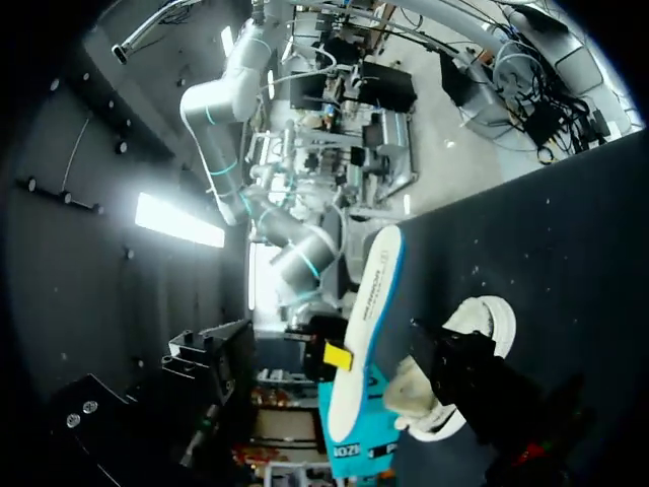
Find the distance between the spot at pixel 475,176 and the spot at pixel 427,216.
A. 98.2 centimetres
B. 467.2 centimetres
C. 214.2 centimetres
A. 98.2 centimetres
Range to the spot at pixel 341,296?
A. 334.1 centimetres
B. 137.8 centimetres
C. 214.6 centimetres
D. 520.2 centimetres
B. 137.8 centimetres
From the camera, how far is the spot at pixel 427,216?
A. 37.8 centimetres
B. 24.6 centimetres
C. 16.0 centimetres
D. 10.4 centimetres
A. 37.8 centimetres
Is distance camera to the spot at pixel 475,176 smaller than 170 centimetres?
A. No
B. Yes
B. Yes
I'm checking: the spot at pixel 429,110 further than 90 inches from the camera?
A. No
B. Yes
A. No
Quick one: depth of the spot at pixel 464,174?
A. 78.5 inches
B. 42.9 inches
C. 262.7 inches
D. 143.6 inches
B. 42.9 inches
